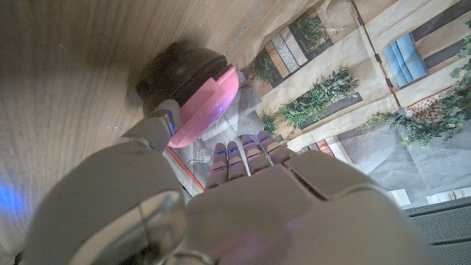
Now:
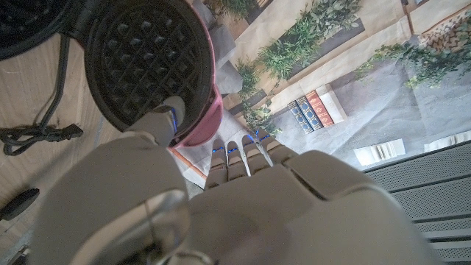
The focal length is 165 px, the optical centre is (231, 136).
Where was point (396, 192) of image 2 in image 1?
hidden
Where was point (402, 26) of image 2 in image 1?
[391, 101]
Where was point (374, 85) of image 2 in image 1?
[374, 141]
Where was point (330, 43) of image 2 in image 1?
[336, 106]
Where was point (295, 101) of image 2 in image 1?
[308, 146]
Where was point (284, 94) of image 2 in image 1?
[298, 140]
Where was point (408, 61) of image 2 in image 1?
[400, 125]
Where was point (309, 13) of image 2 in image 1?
[319, 85]
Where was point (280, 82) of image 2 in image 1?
[295, 131]
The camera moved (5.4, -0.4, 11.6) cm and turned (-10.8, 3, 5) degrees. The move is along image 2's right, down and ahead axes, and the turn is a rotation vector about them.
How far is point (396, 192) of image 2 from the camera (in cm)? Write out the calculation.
Same point in image 1: hidden, so can't triangulate
Depth by eye ≈ 111.8 cm
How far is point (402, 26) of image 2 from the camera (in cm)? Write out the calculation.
Same point in image 1: (391, 101)
Lens distortion: small, but non-square pixels can throw off triangulation
Depth by eye ≈ 37.2 cm
